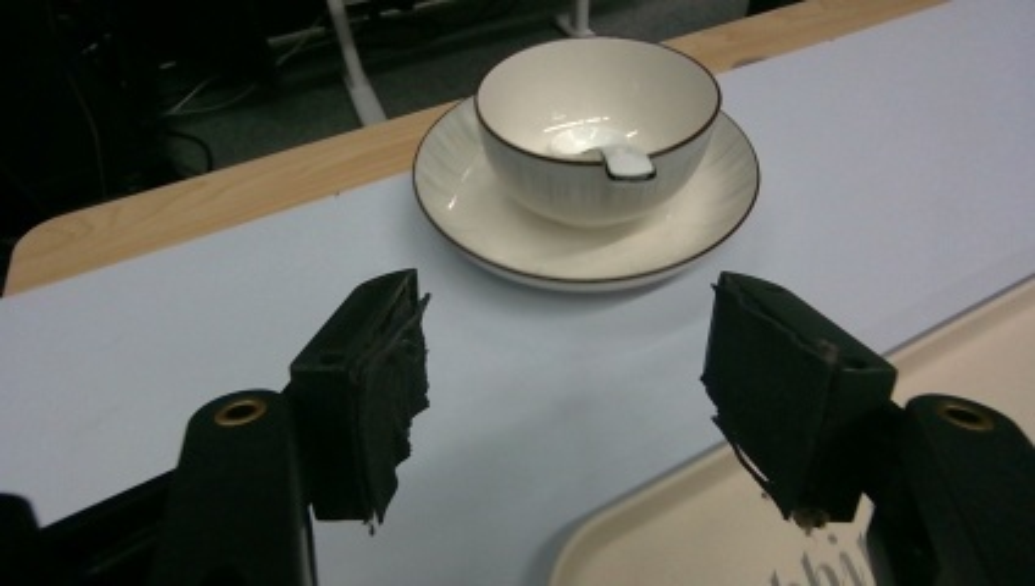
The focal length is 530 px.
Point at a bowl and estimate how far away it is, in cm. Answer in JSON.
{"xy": [599, 106], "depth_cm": 29.4}
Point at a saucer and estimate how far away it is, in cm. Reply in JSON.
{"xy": [548, 255], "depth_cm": 27.3}
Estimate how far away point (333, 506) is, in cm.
7.6
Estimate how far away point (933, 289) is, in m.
0.255
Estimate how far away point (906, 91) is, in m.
0.363
